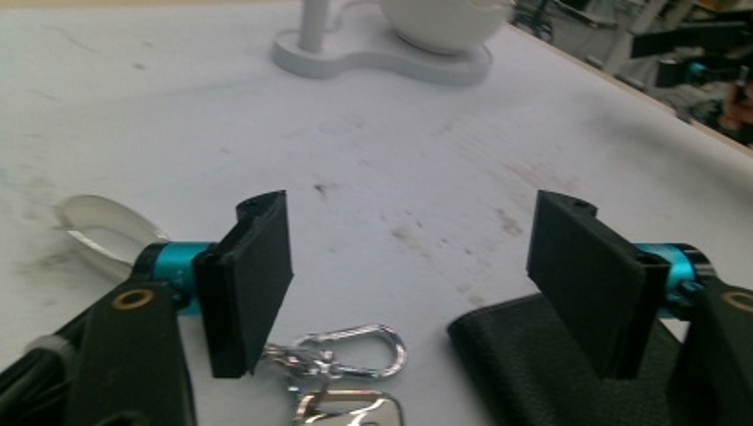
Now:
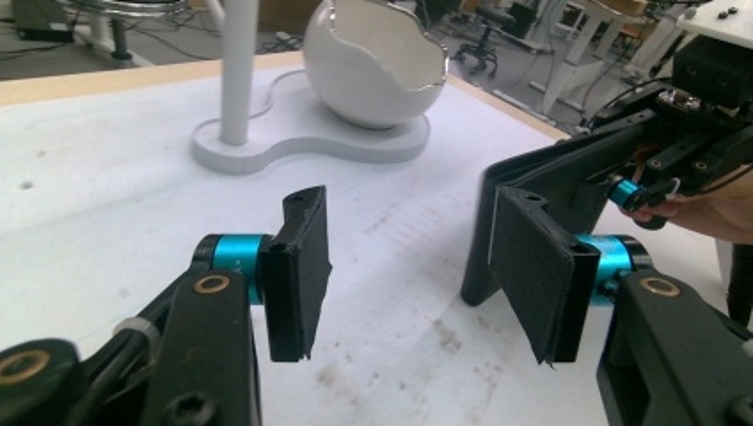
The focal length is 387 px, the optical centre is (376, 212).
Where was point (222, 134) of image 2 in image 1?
[301, 41]
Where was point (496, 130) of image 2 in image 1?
[557, 72]
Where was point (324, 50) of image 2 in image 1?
out of view
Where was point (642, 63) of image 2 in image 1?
hidden
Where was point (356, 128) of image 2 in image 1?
[421, 51]
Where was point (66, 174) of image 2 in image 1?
[169, 62]
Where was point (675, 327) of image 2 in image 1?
on the gripper
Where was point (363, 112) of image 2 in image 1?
[430, 32]
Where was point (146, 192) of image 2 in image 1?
[236, 82]
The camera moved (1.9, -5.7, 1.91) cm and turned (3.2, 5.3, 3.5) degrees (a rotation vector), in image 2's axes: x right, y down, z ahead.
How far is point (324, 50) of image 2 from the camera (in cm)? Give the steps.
Same point in image 1: out of view, so can't triangulate
Estimated depth ≈ 31.5 cm
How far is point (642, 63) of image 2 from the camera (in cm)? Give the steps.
Same point in image 1: hidden, so can't triangulate
Estimated depth ≈ 339.9 cm
